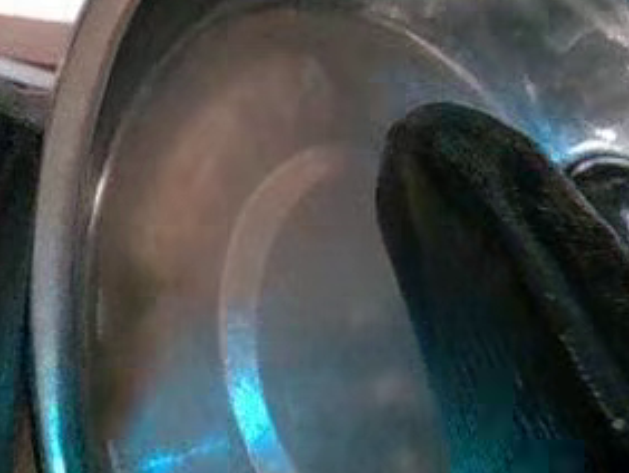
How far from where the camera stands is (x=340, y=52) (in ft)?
0.535

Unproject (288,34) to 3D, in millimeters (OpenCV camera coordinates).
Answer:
(-4, -34, 153)

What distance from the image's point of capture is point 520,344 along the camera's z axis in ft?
0.248

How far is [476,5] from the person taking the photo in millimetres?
181

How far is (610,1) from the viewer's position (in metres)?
0.185

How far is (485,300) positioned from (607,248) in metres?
0.011

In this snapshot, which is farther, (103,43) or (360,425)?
(360,425)

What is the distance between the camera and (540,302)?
0.242 feet

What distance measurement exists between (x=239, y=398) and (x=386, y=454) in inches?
1.01

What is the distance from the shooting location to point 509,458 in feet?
0.257

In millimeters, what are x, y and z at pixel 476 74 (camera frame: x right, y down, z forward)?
(32, -33, 188)

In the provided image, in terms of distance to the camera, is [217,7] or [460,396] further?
[217,7]

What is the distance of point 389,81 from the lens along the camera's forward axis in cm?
17.1

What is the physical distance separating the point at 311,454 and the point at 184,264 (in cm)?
3.2

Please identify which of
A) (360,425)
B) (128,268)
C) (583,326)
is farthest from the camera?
(360,425)

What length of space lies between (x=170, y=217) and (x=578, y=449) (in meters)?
0.070

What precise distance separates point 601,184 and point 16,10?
37.3 centimetres

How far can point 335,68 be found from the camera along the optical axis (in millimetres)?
161

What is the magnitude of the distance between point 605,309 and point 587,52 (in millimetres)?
129

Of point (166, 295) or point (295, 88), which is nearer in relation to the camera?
point (166, 295)

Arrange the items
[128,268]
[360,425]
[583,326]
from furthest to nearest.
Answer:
[360,425]
[128,268]
[583,326]

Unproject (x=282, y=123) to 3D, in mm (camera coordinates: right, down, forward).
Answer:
(-5, -18, 147)

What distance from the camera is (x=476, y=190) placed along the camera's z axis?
0.285ft
